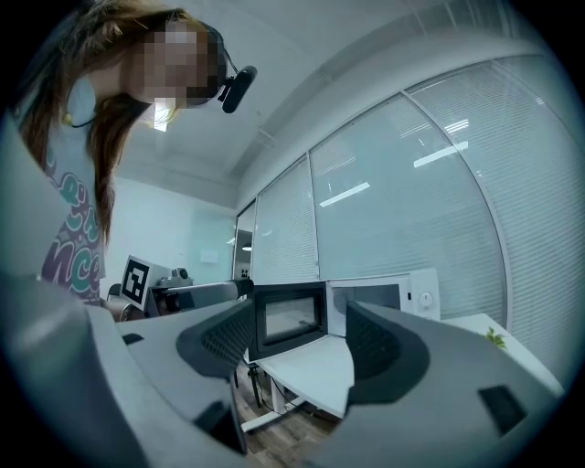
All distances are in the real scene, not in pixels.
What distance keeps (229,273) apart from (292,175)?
195.6 cm

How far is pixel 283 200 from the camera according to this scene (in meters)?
1.518

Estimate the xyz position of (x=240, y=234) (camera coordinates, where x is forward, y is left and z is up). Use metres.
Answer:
(2.571, 1.043, 0.000)

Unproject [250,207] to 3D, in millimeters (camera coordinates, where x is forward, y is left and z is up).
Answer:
(2315, 762, 461)

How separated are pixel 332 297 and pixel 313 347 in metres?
0.222

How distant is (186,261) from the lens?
188.2cm

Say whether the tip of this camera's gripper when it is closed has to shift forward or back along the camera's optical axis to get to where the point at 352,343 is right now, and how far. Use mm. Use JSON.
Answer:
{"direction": "back", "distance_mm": 34}

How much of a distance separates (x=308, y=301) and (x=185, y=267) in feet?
7.412

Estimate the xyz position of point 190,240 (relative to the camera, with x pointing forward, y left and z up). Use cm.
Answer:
(200.3, 175.0, -10.7)

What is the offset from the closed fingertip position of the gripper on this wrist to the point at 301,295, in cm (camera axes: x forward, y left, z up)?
(38.5, -3.1, -17.6)

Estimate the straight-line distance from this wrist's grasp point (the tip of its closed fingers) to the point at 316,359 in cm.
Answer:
41.4

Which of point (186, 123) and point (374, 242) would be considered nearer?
point (374, 242)

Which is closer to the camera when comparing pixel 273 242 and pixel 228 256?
pixel 273 242

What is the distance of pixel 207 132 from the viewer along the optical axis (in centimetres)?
186.4

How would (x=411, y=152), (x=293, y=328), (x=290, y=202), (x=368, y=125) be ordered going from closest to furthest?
(x=293, y=328) → (x=411, y=152) → (x=368, y=125) → (x=290, y=202)

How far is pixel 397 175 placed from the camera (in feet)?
2.273

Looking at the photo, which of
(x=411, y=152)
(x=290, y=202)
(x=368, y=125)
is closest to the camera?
(x=411, y=152)

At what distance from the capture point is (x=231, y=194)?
272.6cm

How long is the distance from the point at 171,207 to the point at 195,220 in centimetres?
50.0

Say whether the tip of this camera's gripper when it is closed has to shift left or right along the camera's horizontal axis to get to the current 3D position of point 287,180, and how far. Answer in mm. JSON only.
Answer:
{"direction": "left", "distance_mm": 79}

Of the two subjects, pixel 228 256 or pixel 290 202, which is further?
pixel 228 256

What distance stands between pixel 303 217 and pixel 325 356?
1.033 meters

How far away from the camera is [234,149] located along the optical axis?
2240 mm

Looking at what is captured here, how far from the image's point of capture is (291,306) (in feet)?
1.497

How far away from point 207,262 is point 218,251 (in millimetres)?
284

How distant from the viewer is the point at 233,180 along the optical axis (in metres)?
2.833

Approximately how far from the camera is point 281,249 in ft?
4.484
